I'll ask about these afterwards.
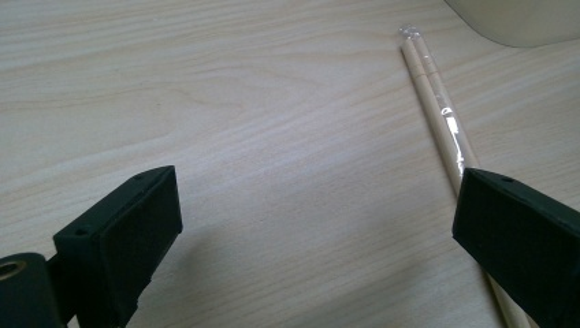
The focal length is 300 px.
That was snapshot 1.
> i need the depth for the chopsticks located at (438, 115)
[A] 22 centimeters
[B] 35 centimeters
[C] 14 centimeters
[C]
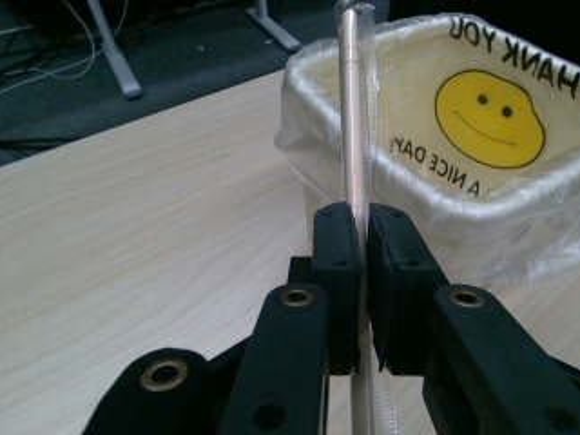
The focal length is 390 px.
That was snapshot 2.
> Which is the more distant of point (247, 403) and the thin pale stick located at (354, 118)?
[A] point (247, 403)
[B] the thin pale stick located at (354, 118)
[B]
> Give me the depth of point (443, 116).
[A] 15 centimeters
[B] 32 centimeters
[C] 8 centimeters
[B]
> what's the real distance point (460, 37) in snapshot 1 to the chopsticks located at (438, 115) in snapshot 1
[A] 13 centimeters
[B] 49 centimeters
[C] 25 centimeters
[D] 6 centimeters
[D]
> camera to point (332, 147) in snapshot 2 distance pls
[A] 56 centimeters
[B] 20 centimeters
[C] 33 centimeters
[B]
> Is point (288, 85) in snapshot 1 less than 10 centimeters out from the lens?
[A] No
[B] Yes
[A]
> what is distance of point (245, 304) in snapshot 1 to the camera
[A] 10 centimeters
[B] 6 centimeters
[A]
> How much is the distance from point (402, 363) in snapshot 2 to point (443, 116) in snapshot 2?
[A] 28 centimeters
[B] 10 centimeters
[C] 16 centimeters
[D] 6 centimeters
[A]
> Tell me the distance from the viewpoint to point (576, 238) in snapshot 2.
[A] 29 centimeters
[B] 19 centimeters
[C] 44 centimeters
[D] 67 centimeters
[B]
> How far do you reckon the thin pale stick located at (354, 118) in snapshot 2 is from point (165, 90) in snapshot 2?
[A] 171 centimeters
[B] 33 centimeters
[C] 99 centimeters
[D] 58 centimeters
[A]
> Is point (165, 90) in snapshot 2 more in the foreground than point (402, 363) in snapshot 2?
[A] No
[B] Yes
[A]
